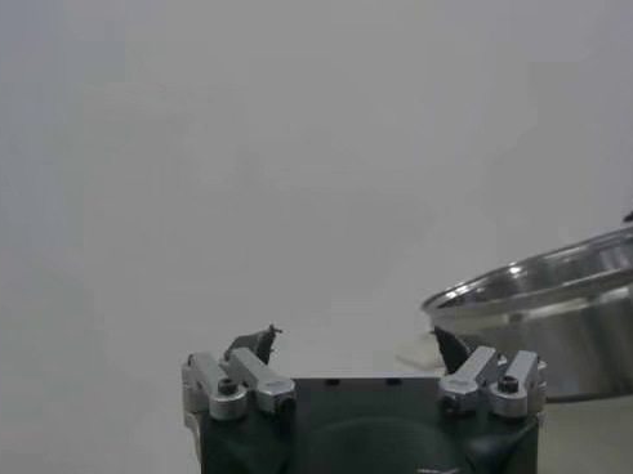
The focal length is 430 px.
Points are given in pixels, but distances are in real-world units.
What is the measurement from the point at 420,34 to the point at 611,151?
436mm

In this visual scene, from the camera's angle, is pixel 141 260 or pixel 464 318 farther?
pixel 141 260

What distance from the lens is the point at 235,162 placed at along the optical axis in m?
0.639

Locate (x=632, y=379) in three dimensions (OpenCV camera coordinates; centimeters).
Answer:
(19.3, 8.7, 24.8)

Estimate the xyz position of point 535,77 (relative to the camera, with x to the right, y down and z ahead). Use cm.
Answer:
(40.6, -29.4, 76.5)

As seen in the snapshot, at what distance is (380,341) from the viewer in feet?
2.184

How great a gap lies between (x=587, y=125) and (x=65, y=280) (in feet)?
3.010

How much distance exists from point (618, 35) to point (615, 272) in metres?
0.821

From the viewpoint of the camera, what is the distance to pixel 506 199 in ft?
2.395

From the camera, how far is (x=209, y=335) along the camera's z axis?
608 millimetres

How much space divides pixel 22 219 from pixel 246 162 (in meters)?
0.307

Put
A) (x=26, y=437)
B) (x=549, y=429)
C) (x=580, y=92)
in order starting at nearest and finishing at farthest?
(x=549, y=429)
(x=26, y=437)
(x=580, y=92)

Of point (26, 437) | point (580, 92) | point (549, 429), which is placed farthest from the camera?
point (580, 92)

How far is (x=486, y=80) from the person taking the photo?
0.741 metres

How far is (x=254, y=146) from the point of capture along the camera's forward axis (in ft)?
2.122

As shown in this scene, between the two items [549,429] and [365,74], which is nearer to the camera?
[549,429]

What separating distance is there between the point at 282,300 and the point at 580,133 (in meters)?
0.637

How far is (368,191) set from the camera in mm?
675

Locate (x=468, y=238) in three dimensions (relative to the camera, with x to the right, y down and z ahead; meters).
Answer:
(0.259, 0.003, 0.710)

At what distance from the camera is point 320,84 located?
0.673m

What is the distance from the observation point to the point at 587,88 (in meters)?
0.789

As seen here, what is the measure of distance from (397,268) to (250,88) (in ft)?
1.182

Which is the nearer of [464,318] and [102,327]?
[464,318]
